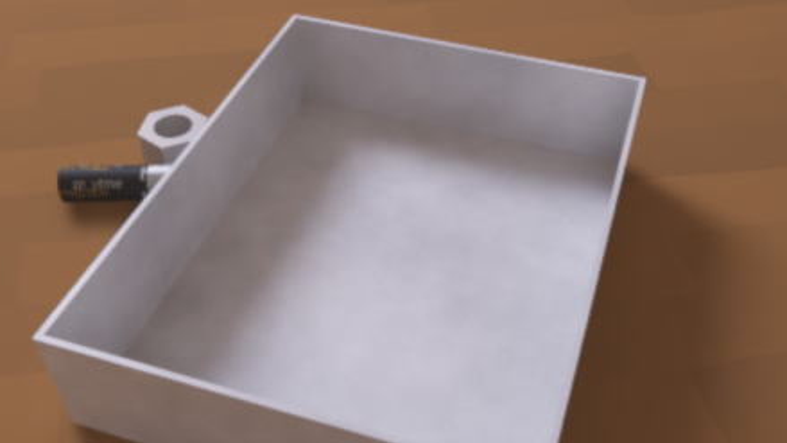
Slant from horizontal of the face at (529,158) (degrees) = 0
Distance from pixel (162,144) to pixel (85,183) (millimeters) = 35
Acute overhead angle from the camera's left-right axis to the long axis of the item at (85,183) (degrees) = 2
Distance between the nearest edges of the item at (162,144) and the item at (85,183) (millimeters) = 7
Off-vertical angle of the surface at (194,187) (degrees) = 0
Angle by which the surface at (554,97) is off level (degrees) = 90
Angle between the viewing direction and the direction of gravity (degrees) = 47
